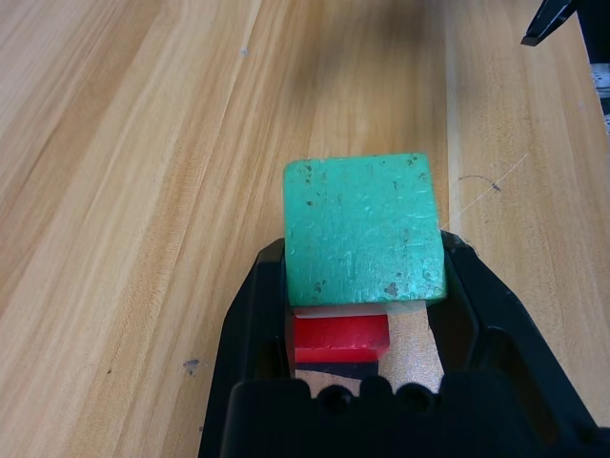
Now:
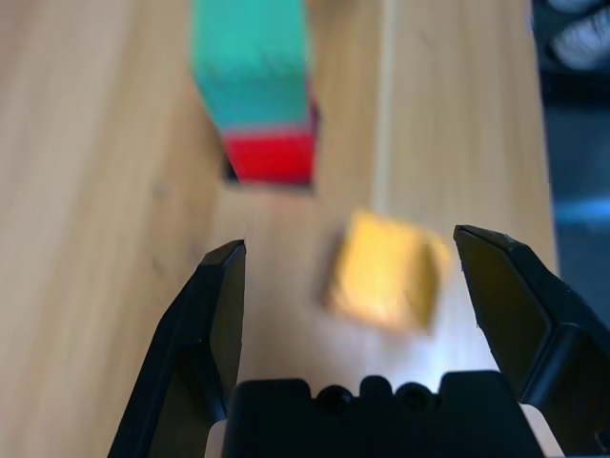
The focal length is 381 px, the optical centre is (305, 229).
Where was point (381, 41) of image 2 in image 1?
[440, 186]
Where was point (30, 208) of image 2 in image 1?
[38, 377]
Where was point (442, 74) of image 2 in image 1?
[512, 226]
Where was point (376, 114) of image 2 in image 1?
hidden
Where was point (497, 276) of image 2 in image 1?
on the gripper
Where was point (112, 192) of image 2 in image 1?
[133, 360]
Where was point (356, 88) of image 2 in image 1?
hidden
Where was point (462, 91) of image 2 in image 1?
[538, 246]
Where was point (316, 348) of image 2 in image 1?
out of view
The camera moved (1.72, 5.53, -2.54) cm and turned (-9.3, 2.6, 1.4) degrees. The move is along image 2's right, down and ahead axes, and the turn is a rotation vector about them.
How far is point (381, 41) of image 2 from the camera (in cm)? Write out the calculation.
Same point in image 1: (440, 186)
Lens distortion: small
Without the rotation = (440, 186) rotated by (9.3, -2.6, -1.4) degrees = (423, 120)
Parallax in y = 120 - 41 = 79 px
Pixels from centre = 120 - 229 = -109 px
Depth = (focal length * move down - pixels from centre * move ahead) / parallax = (381 * 5.53 - (-109) * (-2.54)) / 79 = (2106.93 - 276.86) / 79 = 1830.07 / 79 = 23.2 cm
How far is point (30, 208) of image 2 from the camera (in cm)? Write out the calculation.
Same point in image 1: (38, 377)
Lens distortion: small
Without the rotation = (38, 377) rotated by (9.3, -2.6, -1.4) degrees = (29, 319)
Parallax in y = 319 - 208 = 111 px
Pixels from centre = 319 - 229 = 90 px
Depth = (focal length * move down - pixels from centre * move ahead) / parallax = (381 * 5.53 - 90 * (-2.54)) / 111 = (2106.93 - (-228.6)) / 111 = 2335.53 / 111 = 21.0 cm
